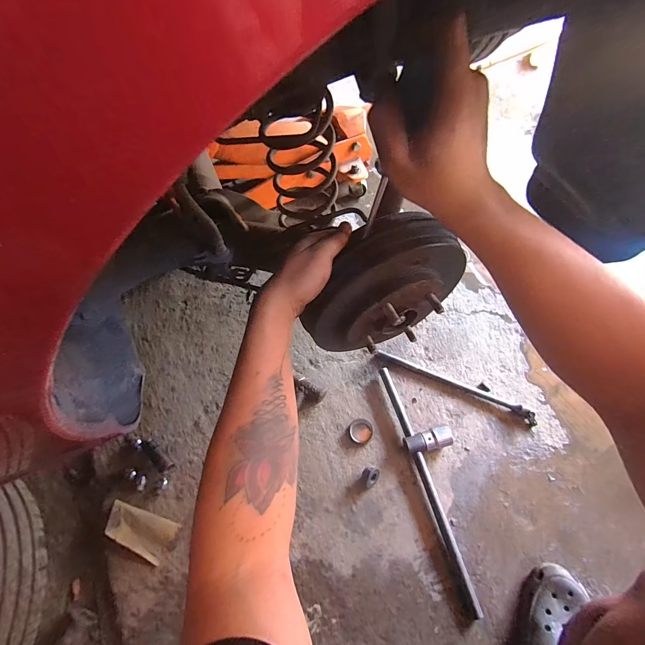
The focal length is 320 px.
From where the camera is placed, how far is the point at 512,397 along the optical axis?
0.75 meters

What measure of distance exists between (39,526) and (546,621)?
0.88m

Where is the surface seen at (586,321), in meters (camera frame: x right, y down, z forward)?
(0.214, -0.001, 0.263)

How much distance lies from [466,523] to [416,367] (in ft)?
1.06

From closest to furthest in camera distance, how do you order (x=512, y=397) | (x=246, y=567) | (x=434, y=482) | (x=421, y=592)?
(x=246, y=567)
(x=421, y=592)
(x=434, y=482)
(x=512, y=397)

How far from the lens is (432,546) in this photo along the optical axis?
1.991 feet

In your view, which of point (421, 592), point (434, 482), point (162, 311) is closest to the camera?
point (421, 592)

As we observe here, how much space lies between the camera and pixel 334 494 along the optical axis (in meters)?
0.65

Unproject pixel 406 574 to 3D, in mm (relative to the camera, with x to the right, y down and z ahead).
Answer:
(154, 458, 590)

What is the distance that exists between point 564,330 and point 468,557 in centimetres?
53.8

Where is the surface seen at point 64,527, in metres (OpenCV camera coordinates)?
(-0.506, 0.402, 0.635)

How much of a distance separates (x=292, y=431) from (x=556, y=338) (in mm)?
253

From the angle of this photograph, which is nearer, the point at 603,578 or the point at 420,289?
the point at 420,289

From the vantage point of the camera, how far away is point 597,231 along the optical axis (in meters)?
0.48

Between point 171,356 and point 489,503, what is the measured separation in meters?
0.77

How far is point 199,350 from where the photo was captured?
80.7 centimetres

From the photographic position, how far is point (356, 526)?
627 millimetres

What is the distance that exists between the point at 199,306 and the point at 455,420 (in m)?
0.69

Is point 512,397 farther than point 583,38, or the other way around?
point 512,397

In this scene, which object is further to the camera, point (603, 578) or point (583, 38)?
point (603, 578)

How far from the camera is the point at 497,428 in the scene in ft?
2.35

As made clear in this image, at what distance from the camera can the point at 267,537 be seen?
25.6 centimetres

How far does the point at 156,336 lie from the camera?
2.677 ft
